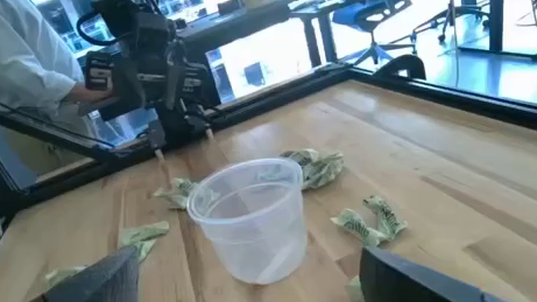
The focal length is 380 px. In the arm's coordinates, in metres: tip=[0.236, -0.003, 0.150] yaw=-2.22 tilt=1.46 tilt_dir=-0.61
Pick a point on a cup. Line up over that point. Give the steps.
Cup: pixel (251, 218)
Spot straight below the gripper: below the image
Gap right in the image ≈ -0.018 m
Gap up in the image ≈ 0.164 m
Image right, in the arm's axes = (cos(yaw), sin(yaw)) = (cos(-2.22), sin(-2.22)) = (-0.605, -0.797)
Image up, in the arm's axes = (-sin(yaw), cos(yaw)) = (0.797, -0.605)
Move = gap right · image right + gap up · image up = -0.018 · (-0.605, -0.797) + 0.164 · (0.797, -0.605) = (0.142, -0.085) m
Target = tip + move = (0.236, -0.003) + (0.142, -0.085) = (0.378, -0.088) m
Length of the move = √(0.142² + (-0.085)²) = 0.165 m
Already lined up (within 0.02 m)? 0.165 ≥ 0.02, so no
